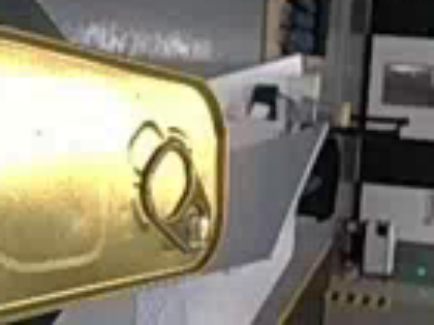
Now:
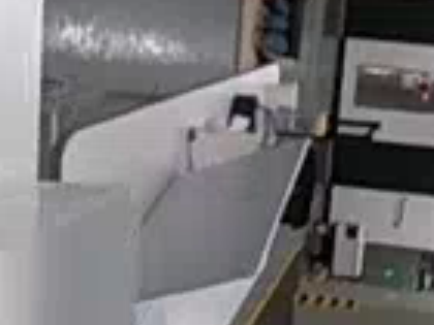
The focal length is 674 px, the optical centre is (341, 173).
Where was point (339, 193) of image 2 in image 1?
[368, 190]
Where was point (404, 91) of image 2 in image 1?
[433, 88]
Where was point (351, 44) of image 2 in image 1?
[378, 42]
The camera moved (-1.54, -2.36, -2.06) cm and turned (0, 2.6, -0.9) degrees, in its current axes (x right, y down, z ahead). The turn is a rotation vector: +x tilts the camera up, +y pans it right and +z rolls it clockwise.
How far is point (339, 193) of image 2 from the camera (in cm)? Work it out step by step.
Same point in image 1: (368, 190)
Lens distortion: small
Corrected for the turn = (368, 190) rotated by (0, -2.6, 0.9) degrees = (337, 190)
Shift in y = 190 - 193 = -3 px, too small to triangulate
Estimated depth: about 1081.8 cm
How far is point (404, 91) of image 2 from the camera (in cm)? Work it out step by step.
Same point in image 1: (433, 88)
Lens distortion: small
Corrected for the turn = (433, 88) rotated by (0, -2.6, 0.9) degrees = (403, 90)
Shift in x = 403 - 404 = -1 px, too small to triangulate
Estimated depth: about 1058.3 cm
